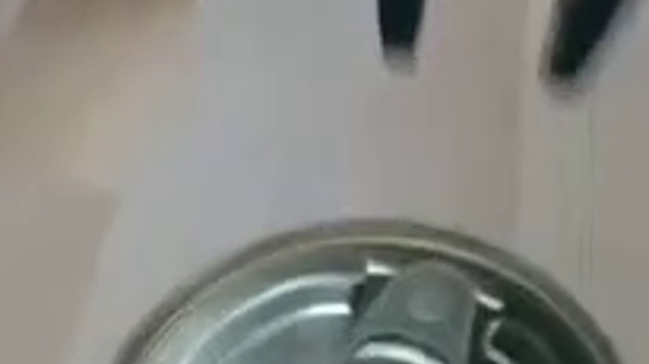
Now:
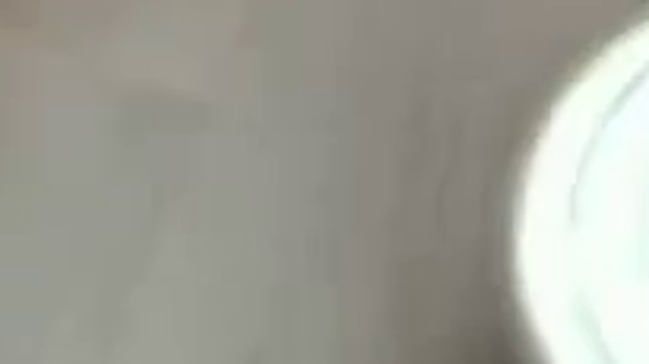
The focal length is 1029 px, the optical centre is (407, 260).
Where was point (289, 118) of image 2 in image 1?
[191, 192]
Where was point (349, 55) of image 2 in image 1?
[242, 128]
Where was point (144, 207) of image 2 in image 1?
[75, 290]
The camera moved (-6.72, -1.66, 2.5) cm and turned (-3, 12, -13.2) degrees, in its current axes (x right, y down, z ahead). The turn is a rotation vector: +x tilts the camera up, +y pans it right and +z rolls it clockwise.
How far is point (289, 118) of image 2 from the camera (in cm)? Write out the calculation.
Same point in image 1: (191, 192)
Lens distortion: small
With the camera's turn undone = (191, 192) rotated by (3, -12, 13.2) degrees = (-18, 54)
Disparity in x = -18 - 289 = -307 px
Pixels from centre = -18 - 407 = -425 px
Depth = (focal length * move right - pixels from centre * move ahead) / disparity = (1029 * (-6.72) - (-425) * 2.5) / (-307) = (-6914.88 - (-1062.5)) / (-307) = -5852.38 / (-307) = 19.1 cm
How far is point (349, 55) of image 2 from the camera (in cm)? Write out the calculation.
Same point in image 1: (242, 128)
Lens distortion: small
With the camera's turn undone = (242, 128) rotated by (3, -12, 13.2) degrees = (53, 2)
Disparity in x = 53 - 349 = -296 px
Pixels from centre = 53 - 407 = -354 px
Depth = (focal length * move right - pixels from centre * move ahead) / disparity = (1029 * (-6.72) - (-354) * 2.5) / (-296) = (-6914.88 - (-885)) / (-296) = -6029.88 / (-296) = 20.4 cm
